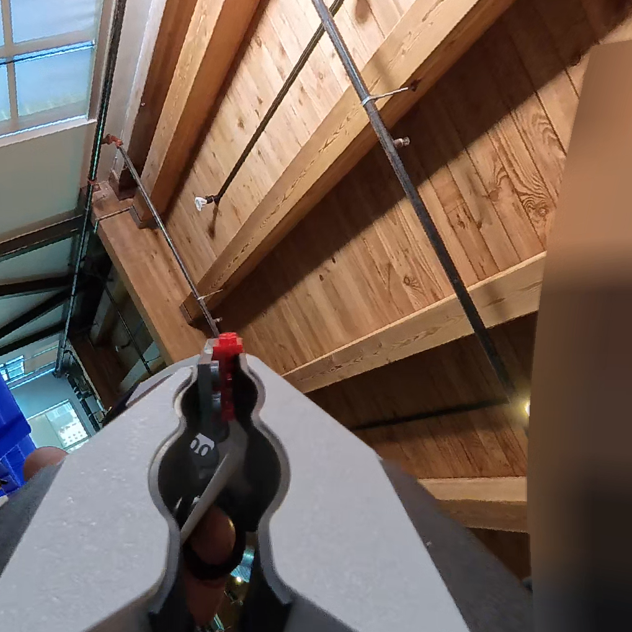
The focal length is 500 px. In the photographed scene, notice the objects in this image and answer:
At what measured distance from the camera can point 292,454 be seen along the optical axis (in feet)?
0.31

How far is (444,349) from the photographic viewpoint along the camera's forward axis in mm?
3479

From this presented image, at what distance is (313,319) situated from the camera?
170.65 inches

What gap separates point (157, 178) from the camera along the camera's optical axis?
15.834ft

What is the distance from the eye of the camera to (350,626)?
0.06m

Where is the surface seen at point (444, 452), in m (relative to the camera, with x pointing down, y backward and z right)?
(1.042, -3.748, 0.895)

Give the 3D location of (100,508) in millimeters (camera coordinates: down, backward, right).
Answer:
(32, -74, -36)

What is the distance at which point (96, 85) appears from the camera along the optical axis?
14.175 feet

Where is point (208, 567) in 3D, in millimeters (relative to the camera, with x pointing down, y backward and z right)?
(110, -195, -46)

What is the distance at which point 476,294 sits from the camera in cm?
280.2

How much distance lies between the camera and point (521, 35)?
2.63 metres

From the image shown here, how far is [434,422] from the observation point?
12.198 ft
